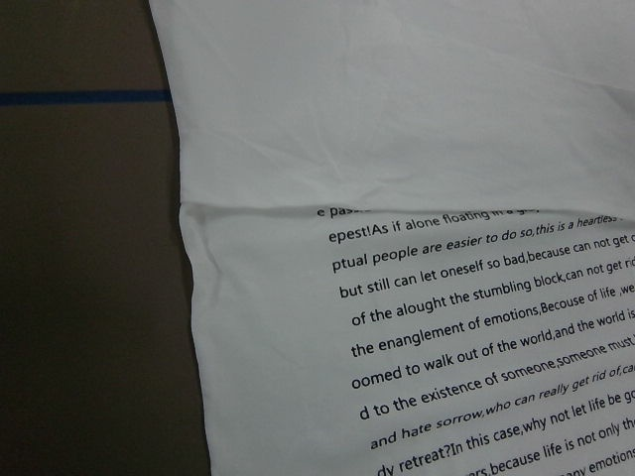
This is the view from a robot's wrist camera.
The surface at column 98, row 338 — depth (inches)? Approx. 11.9 inches
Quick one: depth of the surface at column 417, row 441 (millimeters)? Approx. 337 millimeters
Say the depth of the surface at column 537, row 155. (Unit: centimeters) Approx. 41.4 centimeters
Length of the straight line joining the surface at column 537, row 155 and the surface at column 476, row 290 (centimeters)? Approx. 14.1 centimeters
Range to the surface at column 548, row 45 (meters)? Approx. 0.449 meters
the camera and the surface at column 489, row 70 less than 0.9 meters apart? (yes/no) Yes
